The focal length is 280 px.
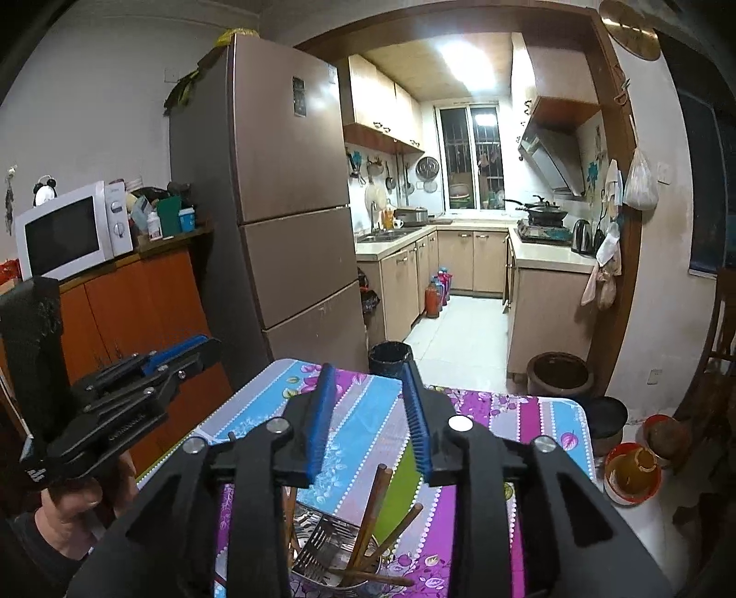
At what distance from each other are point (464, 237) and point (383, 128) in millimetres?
1413

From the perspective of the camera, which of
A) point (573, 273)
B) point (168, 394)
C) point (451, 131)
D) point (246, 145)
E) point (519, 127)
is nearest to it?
point (168, 394)

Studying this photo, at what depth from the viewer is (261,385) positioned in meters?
0.648

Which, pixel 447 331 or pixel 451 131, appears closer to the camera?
pixel 447 331

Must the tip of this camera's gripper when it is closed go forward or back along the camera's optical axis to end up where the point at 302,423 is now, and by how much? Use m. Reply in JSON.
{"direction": "back", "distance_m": 0.049}

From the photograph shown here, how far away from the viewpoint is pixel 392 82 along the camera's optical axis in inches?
79.30

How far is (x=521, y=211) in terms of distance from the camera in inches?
106.96

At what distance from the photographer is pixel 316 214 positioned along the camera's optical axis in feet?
3.327

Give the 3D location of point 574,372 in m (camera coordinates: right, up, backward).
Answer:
(1.116, -0.368, -1.207)

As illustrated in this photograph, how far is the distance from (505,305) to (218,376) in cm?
262.3

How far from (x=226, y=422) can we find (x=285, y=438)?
1.891 ft

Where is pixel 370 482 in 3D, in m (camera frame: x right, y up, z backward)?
(0.002, -0.279, -0.381)

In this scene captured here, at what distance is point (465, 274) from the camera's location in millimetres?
2935

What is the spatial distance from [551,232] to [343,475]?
193.0cm

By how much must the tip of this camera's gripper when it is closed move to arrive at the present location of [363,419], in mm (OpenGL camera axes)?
(-13, -188, -391)

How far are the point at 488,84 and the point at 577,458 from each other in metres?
3.152

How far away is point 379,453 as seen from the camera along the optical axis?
0.436 m

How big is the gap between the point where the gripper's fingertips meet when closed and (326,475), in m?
0.370

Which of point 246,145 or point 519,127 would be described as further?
point 519,127

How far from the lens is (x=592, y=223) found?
1286mm

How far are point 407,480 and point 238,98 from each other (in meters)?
1.044

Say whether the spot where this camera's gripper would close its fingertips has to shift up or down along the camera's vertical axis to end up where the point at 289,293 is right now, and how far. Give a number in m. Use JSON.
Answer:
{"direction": "up", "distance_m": 0.076}

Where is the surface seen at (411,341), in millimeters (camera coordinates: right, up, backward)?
(340, -295, -2266)

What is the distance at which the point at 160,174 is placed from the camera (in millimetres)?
926

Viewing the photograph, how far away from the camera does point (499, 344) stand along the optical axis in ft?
6.721

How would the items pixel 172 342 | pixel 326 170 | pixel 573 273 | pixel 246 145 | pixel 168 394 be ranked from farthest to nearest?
pixel 573 273
pixel 326 170
pixel 172 342
pixel 246 145
pixel 168 394

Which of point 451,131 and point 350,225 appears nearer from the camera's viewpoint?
point 350,225
